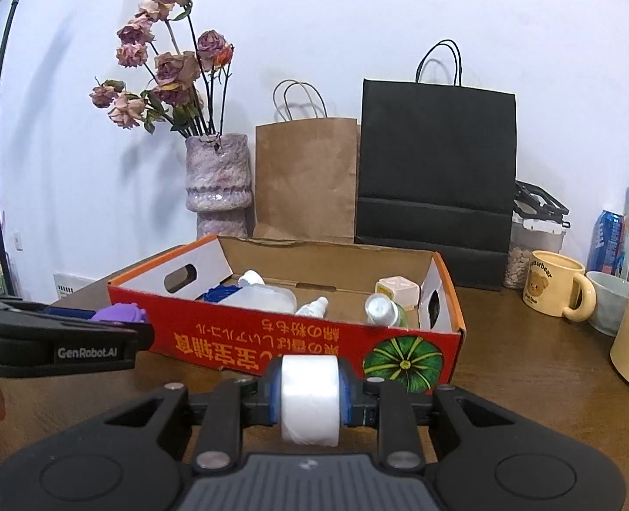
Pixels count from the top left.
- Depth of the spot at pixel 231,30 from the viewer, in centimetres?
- 60 cm or so.
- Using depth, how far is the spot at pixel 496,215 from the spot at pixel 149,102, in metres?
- About 0.70 m, straight-line.
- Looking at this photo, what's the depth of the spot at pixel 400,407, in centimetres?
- About 8 cm.
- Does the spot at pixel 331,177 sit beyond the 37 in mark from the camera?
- no
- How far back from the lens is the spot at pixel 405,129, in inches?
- Its depth is about 19 in.
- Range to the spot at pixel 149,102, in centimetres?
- 57 cm from the camera.
